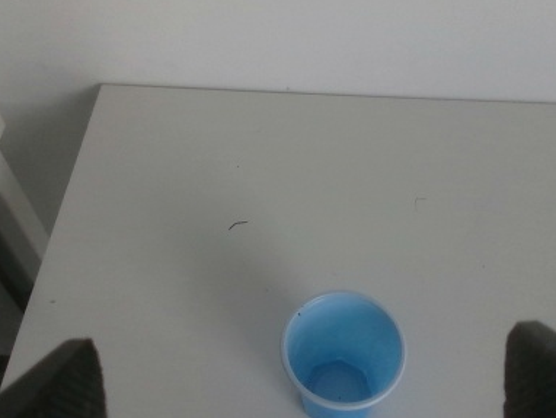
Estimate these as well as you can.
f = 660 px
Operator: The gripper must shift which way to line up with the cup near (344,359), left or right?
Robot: Hmm, right.
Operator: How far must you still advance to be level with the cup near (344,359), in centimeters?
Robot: Roughly 28.9 cm.
